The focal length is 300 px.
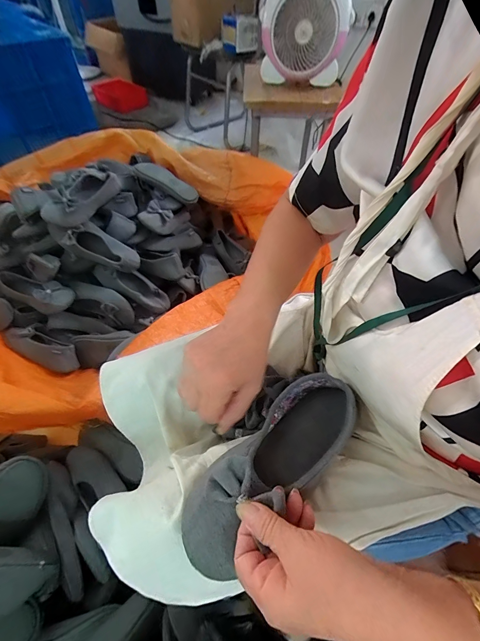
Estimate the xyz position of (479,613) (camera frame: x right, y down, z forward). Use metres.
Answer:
(0.144, 0.177, 0.179)

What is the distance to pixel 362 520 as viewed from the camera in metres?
0.306

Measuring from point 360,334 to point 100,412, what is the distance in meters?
0.527

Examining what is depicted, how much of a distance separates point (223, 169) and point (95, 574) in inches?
47.02

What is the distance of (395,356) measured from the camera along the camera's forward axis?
0.809 ft

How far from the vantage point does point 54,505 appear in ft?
1.783

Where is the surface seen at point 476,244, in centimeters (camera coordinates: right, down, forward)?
(14.2, -4.5, 18.5)

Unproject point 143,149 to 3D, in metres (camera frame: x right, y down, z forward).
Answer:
(-0.479, -0.836, 1.495)

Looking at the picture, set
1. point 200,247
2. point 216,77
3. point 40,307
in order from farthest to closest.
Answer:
point 216,77 > point 200,247 > point 40,307

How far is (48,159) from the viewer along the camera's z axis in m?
1.305

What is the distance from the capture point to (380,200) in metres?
0.229

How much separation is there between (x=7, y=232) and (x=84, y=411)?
2.448 ft

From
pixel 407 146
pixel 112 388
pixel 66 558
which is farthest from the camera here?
pixel 66 558

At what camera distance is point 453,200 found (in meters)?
0.207

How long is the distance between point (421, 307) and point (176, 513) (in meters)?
0.289

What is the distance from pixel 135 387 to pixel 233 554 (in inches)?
8.97

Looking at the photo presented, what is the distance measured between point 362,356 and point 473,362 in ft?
0.382

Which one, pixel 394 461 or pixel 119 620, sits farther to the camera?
pixel 119 620

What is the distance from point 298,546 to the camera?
0.679 ft

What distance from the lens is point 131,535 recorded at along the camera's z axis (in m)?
0.297

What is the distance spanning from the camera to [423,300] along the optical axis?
221 millimetres

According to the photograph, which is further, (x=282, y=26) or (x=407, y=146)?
(x=282, y=26)

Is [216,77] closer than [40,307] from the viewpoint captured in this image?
No
